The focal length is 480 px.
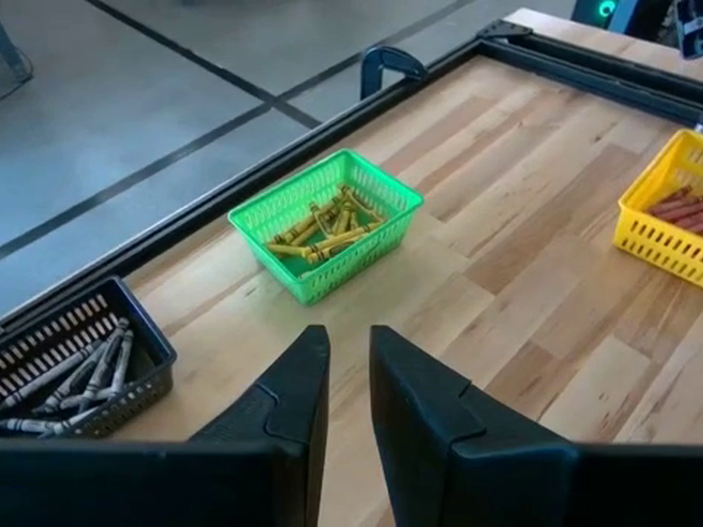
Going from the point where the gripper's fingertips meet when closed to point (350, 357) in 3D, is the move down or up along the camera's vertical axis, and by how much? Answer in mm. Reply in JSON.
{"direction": "down", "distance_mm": 60}

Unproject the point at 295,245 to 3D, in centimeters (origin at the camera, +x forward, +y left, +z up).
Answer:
(47.0, 5.7, 1.8)

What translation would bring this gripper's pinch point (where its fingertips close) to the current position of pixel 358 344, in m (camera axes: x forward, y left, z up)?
(0.301, -0.005, -0.050)

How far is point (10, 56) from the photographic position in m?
2.519

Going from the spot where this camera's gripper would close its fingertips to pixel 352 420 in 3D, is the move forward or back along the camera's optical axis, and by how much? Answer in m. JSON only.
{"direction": "forward", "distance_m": 0.256}

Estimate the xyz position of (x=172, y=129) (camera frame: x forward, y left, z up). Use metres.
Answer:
(2.168, 0.847, 0.632)

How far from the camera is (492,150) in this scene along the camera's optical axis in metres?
0.588

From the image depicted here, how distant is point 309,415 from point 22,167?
2470mm

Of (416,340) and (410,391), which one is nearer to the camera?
(410,391)

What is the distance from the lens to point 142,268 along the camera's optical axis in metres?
0.467

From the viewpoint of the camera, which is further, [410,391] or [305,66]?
[305,66]

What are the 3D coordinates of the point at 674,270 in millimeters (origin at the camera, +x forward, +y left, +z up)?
(450, -289, -6)

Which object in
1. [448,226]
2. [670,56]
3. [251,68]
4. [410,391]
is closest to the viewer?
[410,391]

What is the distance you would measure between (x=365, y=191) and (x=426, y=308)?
0.142 meters

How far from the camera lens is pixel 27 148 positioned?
2.090 m

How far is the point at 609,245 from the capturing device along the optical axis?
1.590 feet

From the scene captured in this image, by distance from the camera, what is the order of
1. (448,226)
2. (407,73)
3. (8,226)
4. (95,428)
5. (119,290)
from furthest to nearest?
1. (8,226)
2. (407,73)
3. (448,226)
4. (119,290)
5. (95,428)

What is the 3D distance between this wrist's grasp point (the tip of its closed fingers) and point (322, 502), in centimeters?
26.3

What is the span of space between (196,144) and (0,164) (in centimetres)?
90.4

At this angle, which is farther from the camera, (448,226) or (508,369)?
(448,226)

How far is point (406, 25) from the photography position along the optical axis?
2854mm

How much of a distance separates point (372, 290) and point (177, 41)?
9.568ft

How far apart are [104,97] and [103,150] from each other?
0.496 meters

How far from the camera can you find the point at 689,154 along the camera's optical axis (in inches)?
20.21

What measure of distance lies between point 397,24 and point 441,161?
265.0 centimetres

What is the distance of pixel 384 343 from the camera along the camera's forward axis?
94mm

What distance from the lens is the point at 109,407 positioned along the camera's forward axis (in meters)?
0.326
